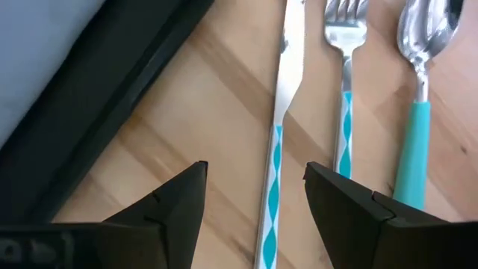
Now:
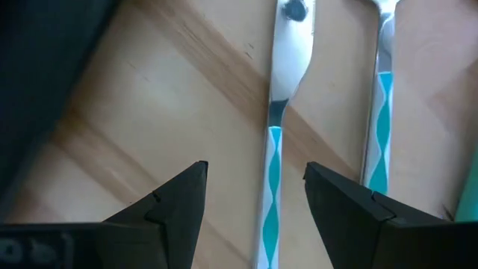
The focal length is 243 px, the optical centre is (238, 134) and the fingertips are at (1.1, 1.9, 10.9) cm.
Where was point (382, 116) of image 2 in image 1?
[346, 120]
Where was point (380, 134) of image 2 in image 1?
[345, 131]
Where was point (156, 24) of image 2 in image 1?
[200, 54]
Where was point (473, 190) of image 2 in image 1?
[403, 170]
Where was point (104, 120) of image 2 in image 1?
[156, 120]
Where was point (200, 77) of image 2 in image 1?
[227, 90]
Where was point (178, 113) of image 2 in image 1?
[209, 114]
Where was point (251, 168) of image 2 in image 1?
[260, 154]
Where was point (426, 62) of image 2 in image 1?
[371, 86]
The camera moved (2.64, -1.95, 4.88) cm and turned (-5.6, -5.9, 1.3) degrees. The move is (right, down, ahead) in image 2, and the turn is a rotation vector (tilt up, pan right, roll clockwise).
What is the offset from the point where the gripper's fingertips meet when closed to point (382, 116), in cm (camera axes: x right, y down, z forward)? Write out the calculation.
Match in image 1: (346, 120)
Lens distortion: small
Corrected for the turn = (346, 120) rotated by (5.6, 5.9, -1.3) degrees = (378, 92)
Disparity in y = 92 - 116 = -24 px
Pixels from centre = 92 - 134 = -42 px
Depth = (focal length × move down - pixels from centre × move ahead) / disparity = (243 × (-1.95) - (-42) × 4.88) / (-24) = (-473.85 - (-204.96)) / (-24) = -268.89 / (-24) = 11.2 cm
Right of the camera = (x - centre x) × depth / focal length = (382 - 238) × 11.2 / 243 = 6.6 cm
Down from the camera = (y - centre y) × depth / focal length = (116 - 134) × 11.2 / 243 = -0.8 cm
Offset = (right, down, depth) - fingertips = (6.6, -0.8, 11.2) - (1.1, 1.9, 10.9) = (5.5, -2.7, 0.3) cm
Between the fingers? no
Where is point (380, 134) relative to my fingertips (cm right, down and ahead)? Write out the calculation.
Match in image 1: (345, 131)
Lens distortion: small
Corrected for the turn = (345, 131) rotated by (5.6, 5.9, -1.3) degrees = (377, 103)
Disparity in y = 103 - 134 = -31 px
Pixels from centre = 103 - 134 = -31 px
Depth = (focal length × move down - pixels from centre × move ahead) / disparity = (243 × (-1.95) - (-31) × 4.88) / (-31) = (-473.85 - (-151.28)) / (-31) = -322.57 / (-31) = 10.4 cm
Right of the camera = (x - centre x) × depth / focal length = (380 - 238) × 10.4 / 243 = 6.1 cm
Down from the camera = (y - centre y) × depth / focal length = (134 - 134) × 10.4 / 243 = 0.0 cm
Offset = (right, down, depth) - fingertips = (6.1, 0.0, 10.4) - (1.1, 1.9, 10.9) = (5.0, -1.9, -0.5) cm
Between the fingers? no
